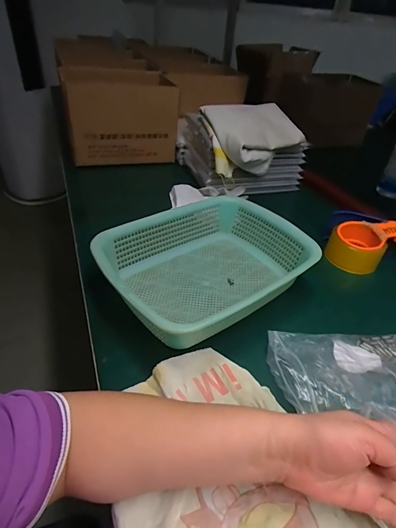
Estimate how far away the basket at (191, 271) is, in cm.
49.2
